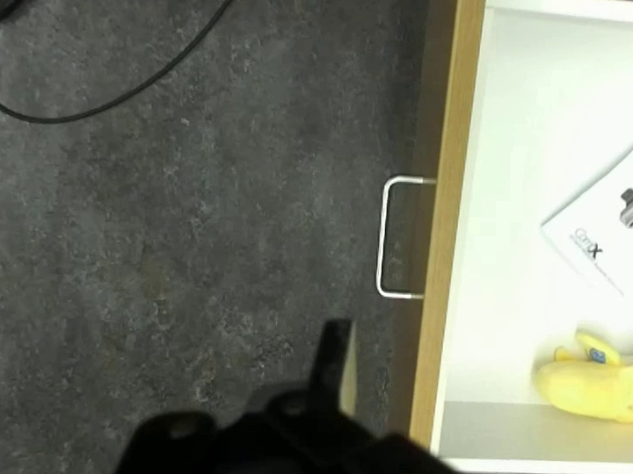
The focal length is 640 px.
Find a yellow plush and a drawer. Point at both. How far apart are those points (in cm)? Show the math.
Yellow plush: pixel (600, 384), depth ~ 58.7 cm
Drawer: pixel (529, 99), depth ~ 54.4 cm
Gap across the image ~ 25.9 cm
Depth gap = 58.7 - 54.4 = 4.3 cm
Total distance = sqrt(gap across the image**2 + depth gap**2) = sqrt(25.9**2 + 4.3**2) = 26.3 cm
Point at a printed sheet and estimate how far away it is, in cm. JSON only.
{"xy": [627, 222], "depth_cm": 58.6}
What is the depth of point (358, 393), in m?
1.439
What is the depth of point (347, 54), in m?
1.201
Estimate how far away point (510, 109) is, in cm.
54.5
